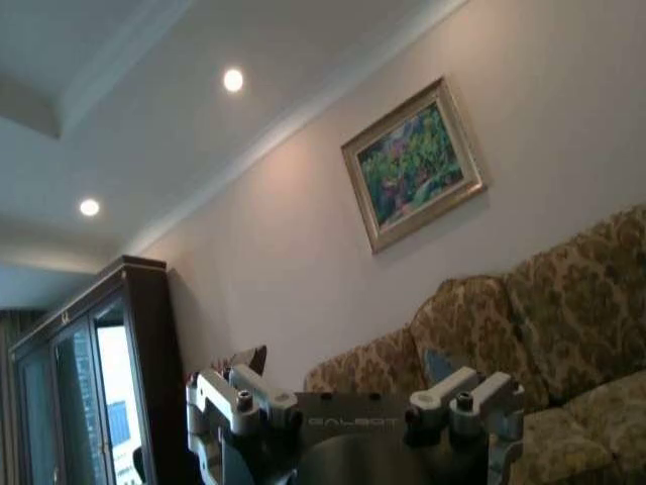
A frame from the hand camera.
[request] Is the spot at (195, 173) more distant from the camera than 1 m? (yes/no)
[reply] yes
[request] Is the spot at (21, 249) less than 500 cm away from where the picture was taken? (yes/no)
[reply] yes
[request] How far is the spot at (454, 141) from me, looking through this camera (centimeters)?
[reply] approx. 210.9 cm
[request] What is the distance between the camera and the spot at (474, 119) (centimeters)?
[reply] approx. 208.2 cm
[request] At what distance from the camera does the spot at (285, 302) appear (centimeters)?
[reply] approx. 245.0 cm
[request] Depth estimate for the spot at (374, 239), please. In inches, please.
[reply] approx. 88.1 in
